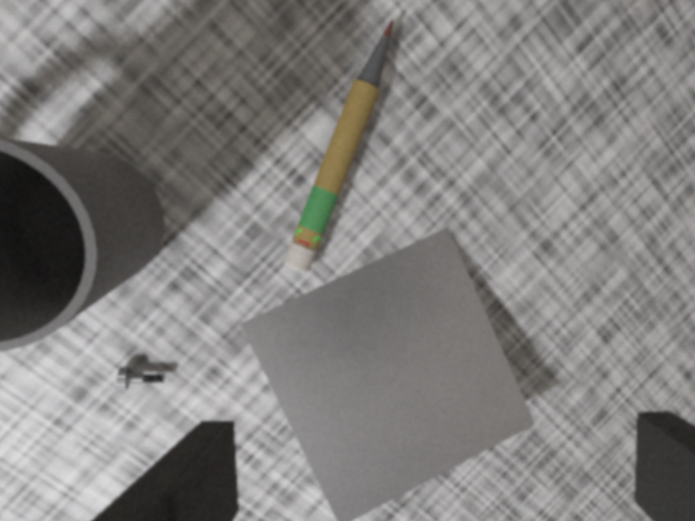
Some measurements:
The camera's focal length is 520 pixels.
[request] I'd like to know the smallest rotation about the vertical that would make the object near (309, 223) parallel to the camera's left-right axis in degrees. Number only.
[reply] 68
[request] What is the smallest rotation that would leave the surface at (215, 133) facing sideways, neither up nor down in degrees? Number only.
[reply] 90
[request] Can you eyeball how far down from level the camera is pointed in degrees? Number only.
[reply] 78
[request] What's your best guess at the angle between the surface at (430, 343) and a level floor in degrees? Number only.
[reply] 11
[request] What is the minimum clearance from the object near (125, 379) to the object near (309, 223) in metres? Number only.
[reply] 0.085
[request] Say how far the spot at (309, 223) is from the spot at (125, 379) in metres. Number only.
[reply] 0.122
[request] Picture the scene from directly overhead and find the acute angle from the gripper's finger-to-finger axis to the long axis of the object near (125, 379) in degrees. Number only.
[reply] 6
